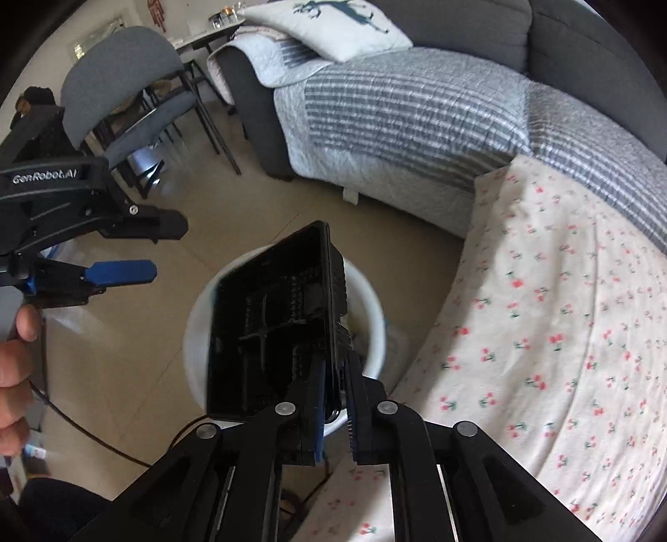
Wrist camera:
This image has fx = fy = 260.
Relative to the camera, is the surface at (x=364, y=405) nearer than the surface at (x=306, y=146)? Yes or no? yes
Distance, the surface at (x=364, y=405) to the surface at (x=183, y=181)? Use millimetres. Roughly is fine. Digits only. 1379
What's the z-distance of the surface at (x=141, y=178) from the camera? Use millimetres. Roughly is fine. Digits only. 1178
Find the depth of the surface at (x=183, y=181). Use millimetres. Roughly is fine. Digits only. 1048
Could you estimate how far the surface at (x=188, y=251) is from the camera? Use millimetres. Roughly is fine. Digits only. 761
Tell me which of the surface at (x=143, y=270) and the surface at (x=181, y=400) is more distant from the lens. surface at (x=181, y=400)
